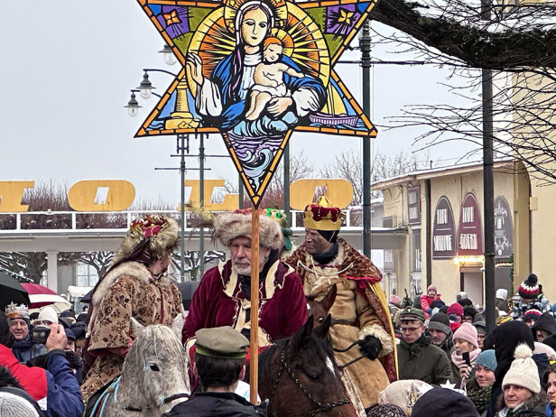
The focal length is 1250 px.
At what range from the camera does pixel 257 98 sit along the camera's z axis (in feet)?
28.4

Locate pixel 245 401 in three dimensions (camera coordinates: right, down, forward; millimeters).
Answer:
(-143, 836, 5409)

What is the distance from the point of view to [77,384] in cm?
778

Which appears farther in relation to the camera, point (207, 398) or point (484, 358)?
point (484, 358)

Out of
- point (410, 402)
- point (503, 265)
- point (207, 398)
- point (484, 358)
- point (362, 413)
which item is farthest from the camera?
point (503, 265)

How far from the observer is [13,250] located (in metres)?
52.9

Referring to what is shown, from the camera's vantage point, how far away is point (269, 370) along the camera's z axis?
7.83 metres

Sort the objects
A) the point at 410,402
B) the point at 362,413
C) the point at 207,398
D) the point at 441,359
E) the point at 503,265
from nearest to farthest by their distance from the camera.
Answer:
the point at 207,398
the point at 410,402
the point at 362,413
the point at 441,359
the point at 503,265

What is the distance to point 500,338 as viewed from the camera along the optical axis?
992cm

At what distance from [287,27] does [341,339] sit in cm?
255

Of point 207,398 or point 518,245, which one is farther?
point 518,245

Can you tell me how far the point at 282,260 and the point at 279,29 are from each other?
65.3 inches

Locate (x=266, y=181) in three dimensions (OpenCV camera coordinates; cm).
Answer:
(-8, -18, 869)

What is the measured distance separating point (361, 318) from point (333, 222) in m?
0.79

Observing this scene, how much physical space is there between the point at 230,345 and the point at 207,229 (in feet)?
148

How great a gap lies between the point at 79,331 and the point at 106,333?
20.2 feet

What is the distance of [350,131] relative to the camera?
28.9ft

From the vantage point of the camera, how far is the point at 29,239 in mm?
53137

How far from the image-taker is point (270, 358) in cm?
789

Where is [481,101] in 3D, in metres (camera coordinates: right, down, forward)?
(2.30, -1.21, 14.29)

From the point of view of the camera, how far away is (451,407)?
4.42 metres

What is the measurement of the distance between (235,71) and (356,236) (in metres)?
44.7
